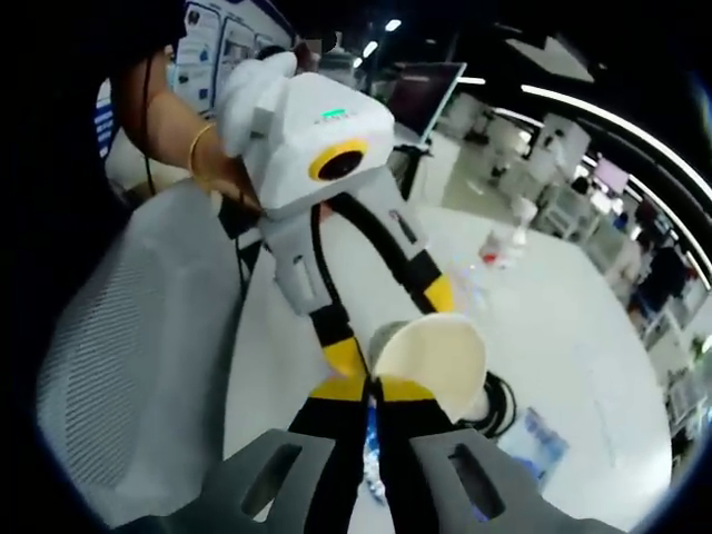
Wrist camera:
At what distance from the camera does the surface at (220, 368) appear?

8.6 inches

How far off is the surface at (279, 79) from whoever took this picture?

2.8 inches

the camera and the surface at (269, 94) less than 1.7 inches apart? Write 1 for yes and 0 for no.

0

